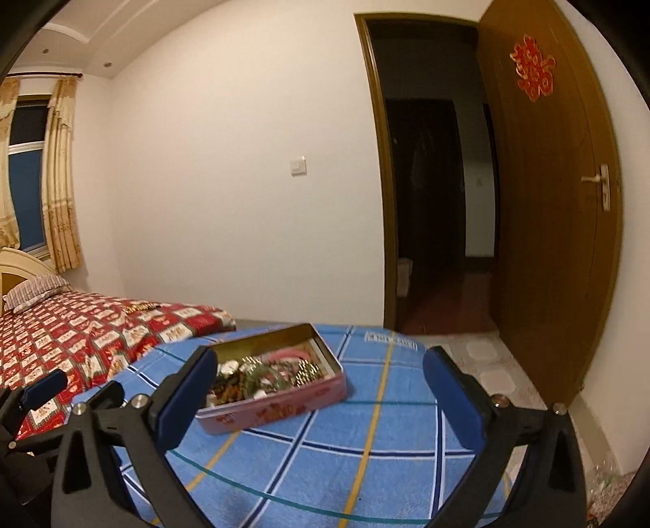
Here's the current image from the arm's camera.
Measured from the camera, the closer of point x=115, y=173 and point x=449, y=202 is point x=115, y=173.
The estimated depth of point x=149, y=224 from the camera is 1.6 meters.
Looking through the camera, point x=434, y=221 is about 2.7 meters away.
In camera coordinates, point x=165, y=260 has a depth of 1.7 meters.
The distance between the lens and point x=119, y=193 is 1.6 meters.
